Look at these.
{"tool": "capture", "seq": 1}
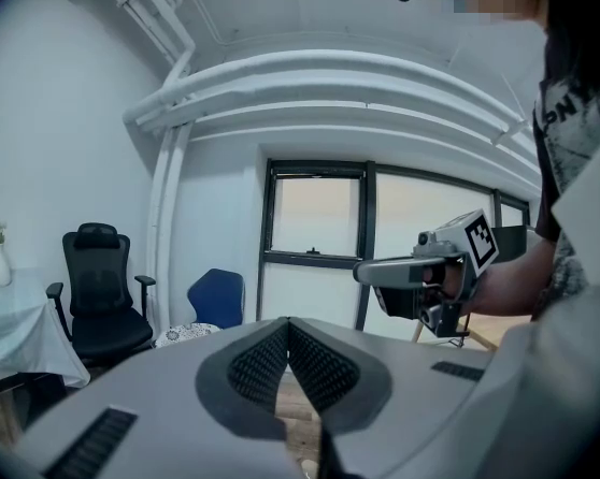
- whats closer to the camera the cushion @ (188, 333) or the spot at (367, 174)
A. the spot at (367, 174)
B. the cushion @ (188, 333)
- B
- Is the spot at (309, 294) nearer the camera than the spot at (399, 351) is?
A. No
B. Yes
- A
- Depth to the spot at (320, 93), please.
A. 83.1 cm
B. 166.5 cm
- A
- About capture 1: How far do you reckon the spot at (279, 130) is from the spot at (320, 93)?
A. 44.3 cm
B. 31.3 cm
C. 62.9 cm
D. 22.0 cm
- A
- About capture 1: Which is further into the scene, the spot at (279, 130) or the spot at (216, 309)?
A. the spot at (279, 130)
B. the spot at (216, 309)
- A
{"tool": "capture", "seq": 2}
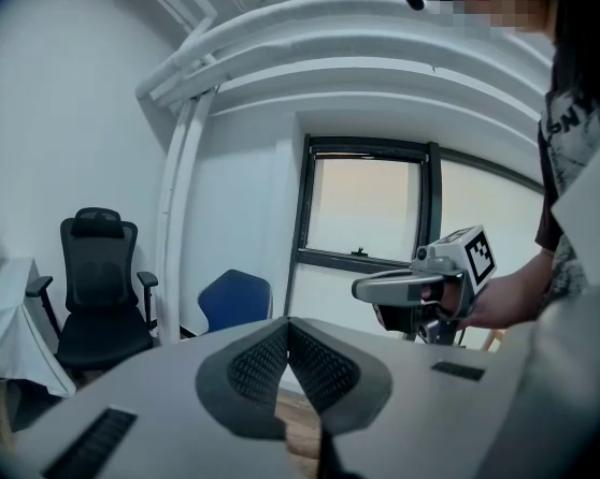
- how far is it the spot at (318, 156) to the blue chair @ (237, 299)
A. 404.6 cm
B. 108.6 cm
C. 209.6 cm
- B
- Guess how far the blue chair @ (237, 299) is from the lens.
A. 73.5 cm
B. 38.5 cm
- A
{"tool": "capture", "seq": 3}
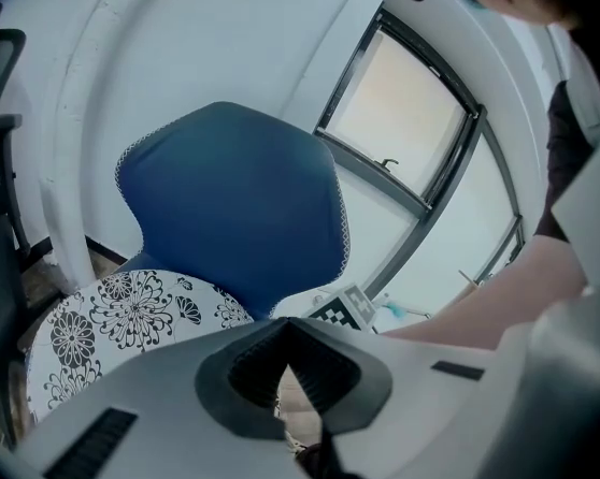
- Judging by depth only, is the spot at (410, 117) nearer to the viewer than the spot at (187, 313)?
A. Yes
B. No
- B
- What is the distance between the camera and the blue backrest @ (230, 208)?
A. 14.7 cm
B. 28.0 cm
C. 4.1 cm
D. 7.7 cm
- B
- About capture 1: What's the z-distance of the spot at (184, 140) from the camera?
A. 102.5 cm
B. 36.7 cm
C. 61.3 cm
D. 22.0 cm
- A
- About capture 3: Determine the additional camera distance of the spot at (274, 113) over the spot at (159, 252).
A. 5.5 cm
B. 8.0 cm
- B
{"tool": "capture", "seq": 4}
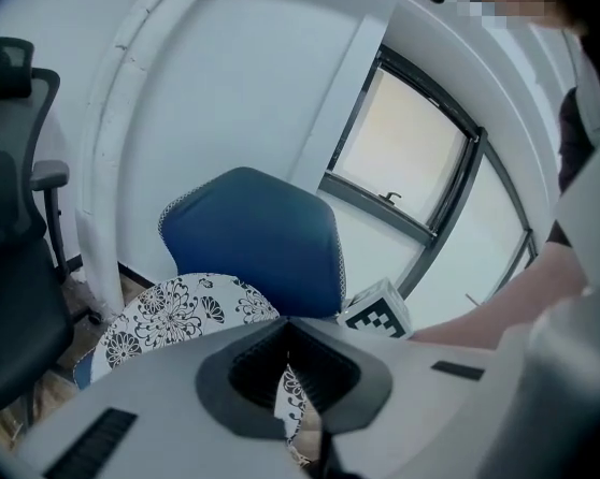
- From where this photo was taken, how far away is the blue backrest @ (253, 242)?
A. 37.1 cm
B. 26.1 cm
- A
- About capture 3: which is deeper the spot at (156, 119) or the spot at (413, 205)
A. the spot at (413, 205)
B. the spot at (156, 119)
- A
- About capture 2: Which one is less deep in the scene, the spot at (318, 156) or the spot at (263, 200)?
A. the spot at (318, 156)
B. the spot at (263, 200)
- B
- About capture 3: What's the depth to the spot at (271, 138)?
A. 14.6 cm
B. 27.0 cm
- B
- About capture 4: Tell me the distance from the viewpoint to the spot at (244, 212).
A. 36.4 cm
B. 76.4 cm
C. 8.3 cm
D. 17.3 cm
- A
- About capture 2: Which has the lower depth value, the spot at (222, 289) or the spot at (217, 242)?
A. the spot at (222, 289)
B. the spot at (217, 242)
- A
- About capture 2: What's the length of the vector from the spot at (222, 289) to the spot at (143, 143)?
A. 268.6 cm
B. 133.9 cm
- B
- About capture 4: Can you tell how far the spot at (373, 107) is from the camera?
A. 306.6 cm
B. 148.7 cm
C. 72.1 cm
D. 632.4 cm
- C
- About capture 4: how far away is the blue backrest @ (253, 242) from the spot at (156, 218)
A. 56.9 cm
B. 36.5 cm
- A
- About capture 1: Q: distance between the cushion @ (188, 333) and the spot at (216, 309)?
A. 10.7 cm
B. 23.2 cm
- B
